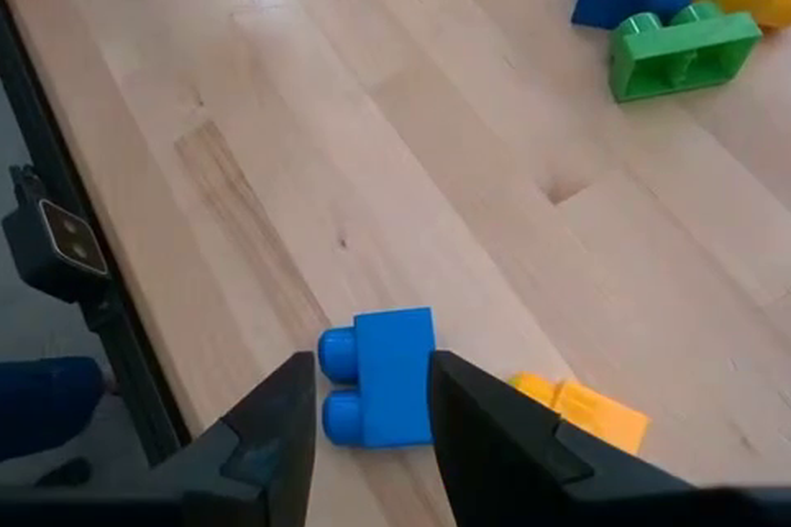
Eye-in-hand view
Horizontal direction for moving the small green block seen at column 686, row 56 to the blue block seen at column 373, row 353? (left/right)
Answer: Left.
Judging by the image, which way, down or up, should the small green block seen at column 686, row 56 go to reach the blue block seen at column 373, row 353?
Answer: Down.
